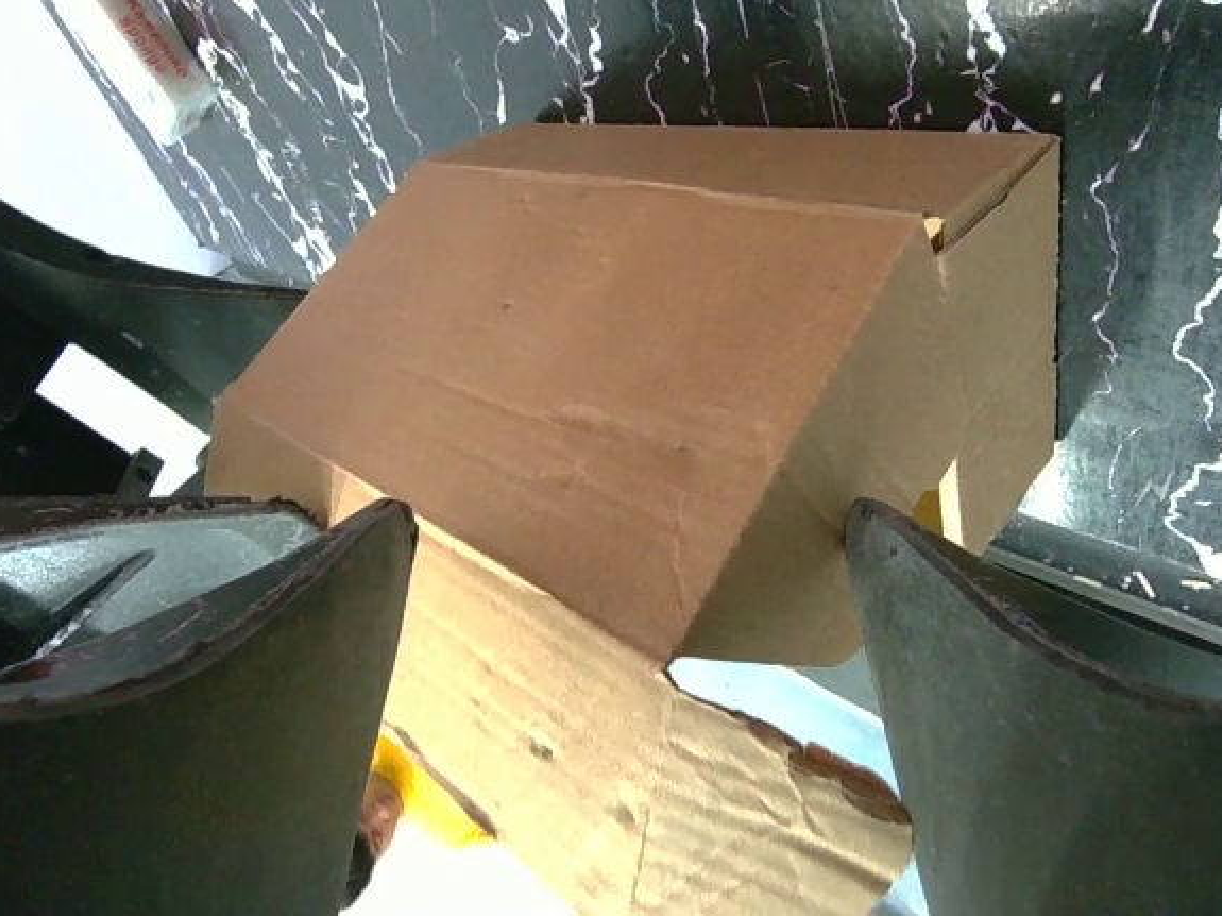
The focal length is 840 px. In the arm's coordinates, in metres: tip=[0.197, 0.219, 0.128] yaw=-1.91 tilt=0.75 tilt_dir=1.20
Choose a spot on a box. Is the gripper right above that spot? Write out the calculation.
Box: at (630, 353)
Going straight down, the gripper lands at: (631, 523)
Gap right in the image ≈ -0.023 m
Gap up in the image ≈ 0.010 m
Image right, in the arm's axes = (cos(yaw), sin(yaw)) = (cos(-1.91), sin(-1.91)) = (-0.333, -0.943)
Image up, in the arm's axes = (-sin(yaw), cos(yaw)) = (0.943, -0.333)
Move = gap right × image right + gap up × image up = -0.023 × (-0.333, -0.943) + 0.010 × (0.943, -0.333) = (0.017, 0.018) m
Target = tip + move = (0.197, 0.219) + (0.017, 0.018) = (0.214, 0.237) m
Length of the move = √(0.017² + 0.018²) = 0.025 m
Lined up (within 0.02 m)? 0.025 ≥ 0.02, so no
